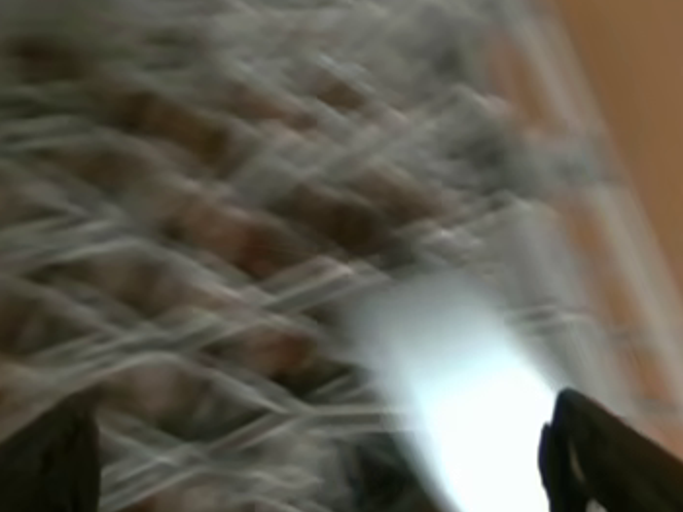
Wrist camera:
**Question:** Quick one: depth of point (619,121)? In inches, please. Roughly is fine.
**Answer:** 15 in

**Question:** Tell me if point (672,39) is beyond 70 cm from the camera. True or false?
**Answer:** False

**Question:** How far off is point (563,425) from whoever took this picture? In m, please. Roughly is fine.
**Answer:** 0.09 m

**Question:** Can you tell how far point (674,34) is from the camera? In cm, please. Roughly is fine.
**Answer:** 37 cm

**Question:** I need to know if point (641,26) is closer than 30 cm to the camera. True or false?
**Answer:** False

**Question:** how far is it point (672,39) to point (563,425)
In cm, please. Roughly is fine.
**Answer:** 35 cm

